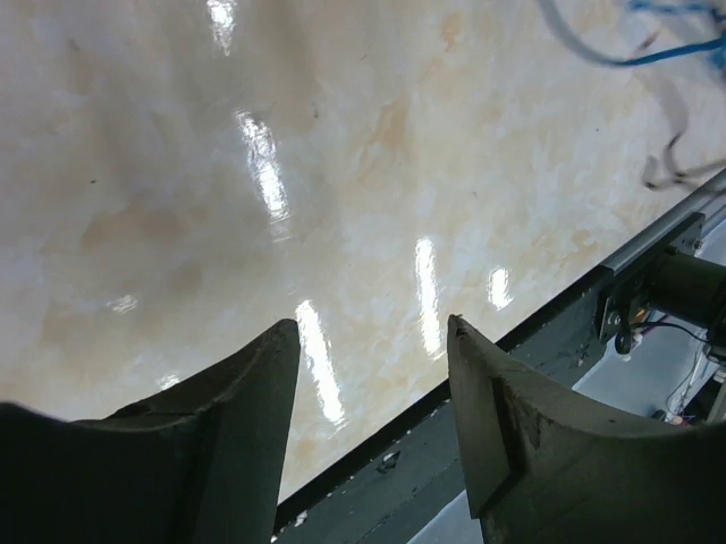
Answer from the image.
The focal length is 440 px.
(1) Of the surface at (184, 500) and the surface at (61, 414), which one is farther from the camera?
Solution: the surface at (61, 414)
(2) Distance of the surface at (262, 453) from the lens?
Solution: approximately 4.0 in
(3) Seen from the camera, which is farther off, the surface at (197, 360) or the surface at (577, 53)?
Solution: the surface at (577, 53)
